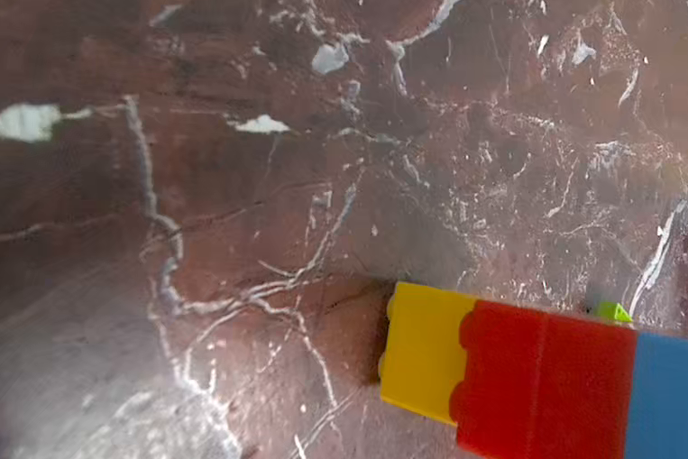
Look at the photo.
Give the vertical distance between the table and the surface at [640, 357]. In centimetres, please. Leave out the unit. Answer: 8.1
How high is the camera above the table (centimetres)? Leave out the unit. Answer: 12.2
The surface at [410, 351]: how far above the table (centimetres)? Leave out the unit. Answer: 1.6
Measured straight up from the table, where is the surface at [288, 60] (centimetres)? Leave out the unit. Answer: 0.0
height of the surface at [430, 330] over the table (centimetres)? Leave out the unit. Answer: 2.2
